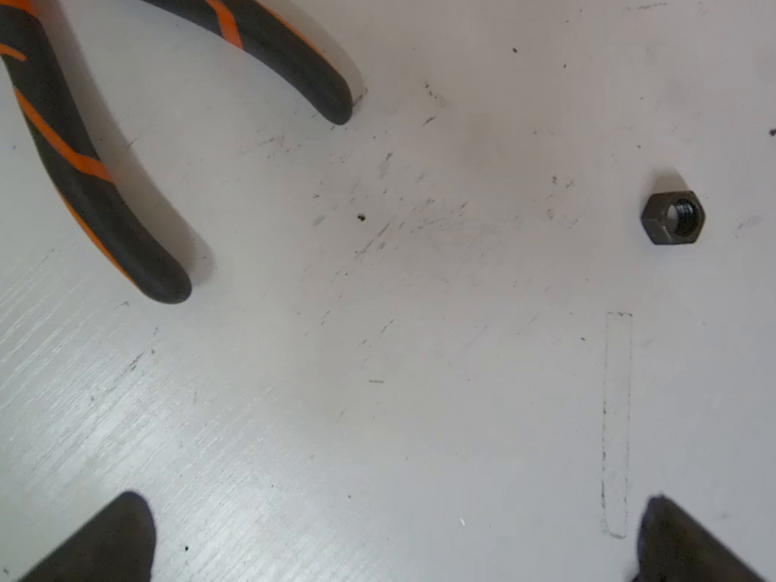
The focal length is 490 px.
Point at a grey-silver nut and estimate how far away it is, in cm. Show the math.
Position in the image: (674, 215)
Edges: (641, 217), (705, 217)
Size in the image = 705 − 641 = 64 px
Actual size ≈ 2.5 cm
Distance = focal length × actual size ÷ size in the image = 490 × 2.5 ÷ 64 = 19.1 cm
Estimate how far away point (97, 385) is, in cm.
17.1
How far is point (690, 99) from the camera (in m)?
0.215
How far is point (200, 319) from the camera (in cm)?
17.7
